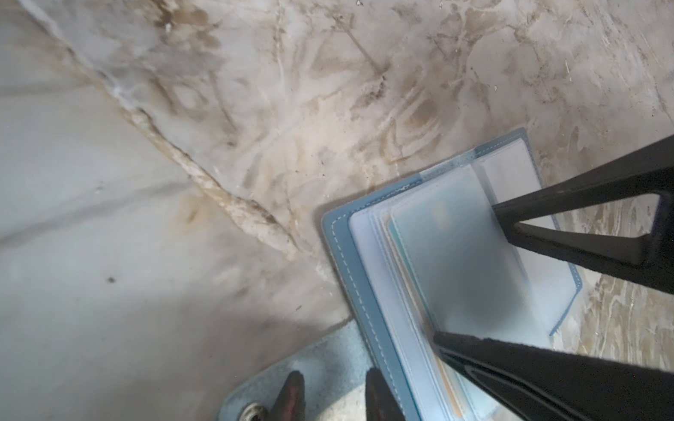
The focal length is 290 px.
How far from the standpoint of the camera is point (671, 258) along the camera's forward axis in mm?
111

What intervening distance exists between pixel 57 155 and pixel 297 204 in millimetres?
72

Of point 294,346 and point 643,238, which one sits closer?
point 294,346

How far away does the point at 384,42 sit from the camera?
0.501 ft

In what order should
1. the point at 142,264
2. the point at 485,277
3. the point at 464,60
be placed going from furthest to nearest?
the point at 464,60, the point at 485,277, the point at 142,264

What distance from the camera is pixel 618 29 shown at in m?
0.324

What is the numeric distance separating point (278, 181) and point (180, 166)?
0.109 feet

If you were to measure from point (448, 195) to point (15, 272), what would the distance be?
0.494 feet

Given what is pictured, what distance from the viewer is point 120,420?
0.076m

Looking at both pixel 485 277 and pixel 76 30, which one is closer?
pixel 76 30

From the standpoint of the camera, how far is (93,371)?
0.247 feet

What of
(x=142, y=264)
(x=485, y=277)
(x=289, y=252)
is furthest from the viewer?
(x=485, y=277)

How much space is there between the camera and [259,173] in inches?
4.25

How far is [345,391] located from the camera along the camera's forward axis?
10.4 centimetres

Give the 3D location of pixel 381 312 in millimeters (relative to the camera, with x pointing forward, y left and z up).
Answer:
(111, -17, -37)

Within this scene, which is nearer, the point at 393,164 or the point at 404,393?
the point at 404,393

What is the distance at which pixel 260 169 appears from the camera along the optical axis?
10.9 centimetres

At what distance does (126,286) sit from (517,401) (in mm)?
130

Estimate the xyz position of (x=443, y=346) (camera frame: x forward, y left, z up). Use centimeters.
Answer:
(10.9, -4.1, -4.9)

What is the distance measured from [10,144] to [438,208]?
145mm

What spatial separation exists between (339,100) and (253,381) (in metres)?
0.109

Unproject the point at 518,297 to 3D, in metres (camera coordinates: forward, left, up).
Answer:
(0.144, -0.091, -0.041)

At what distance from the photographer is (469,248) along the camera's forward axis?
5.34 inches
